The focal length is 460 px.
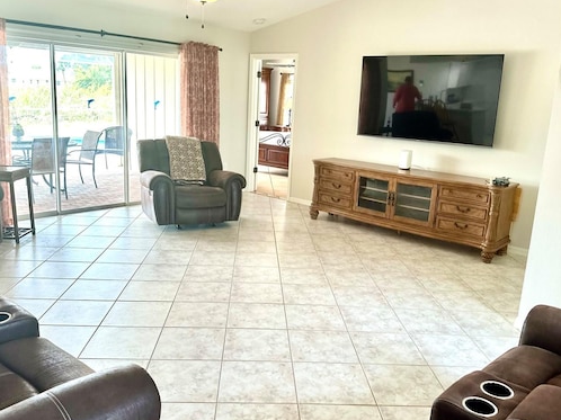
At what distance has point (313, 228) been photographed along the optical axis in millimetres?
5326

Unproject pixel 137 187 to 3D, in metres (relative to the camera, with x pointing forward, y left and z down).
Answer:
(6.22, 1.94, -0.31)

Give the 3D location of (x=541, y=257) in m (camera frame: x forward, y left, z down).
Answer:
(2.88, -1.64, 0.30)

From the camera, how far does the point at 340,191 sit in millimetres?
5416

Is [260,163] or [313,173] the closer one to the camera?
[313,173]

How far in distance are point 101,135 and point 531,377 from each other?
532cm

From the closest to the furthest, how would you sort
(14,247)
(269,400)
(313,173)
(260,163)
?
(269,400)
(14,247)
(313,173)
(260,163)

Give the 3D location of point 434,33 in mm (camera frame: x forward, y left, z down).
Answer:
(4947, -1683, -1937)

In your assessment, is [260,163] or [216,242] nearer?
[216,242]

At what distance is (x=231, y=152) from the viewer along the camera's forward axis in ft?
23.0

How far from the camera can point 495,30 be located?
14.9 ft

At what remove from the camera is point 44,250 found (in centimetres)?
418

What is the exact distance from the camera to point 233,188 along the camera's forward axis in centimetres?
510

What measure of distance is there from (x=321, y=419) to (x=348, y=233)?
10.4 feet

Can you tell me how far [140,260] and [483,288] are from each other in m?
2.91

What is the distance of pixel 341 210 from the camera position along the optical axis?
5.43 metres

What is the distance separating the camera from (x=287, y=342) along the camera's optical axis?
109 inches

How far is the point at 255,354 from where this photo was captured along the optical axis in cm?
262

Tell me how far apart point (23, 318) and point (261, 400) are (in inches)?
44.2

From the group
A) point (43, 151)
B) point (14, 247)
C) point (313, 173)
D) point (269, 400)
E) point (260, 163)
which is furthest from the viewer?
point (260, 163)

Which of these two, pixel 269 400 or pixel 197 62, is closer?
pixel 269 400

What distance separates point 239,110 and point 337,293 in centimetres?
418

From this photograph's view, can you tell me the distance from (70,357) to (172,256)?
252 centimetres
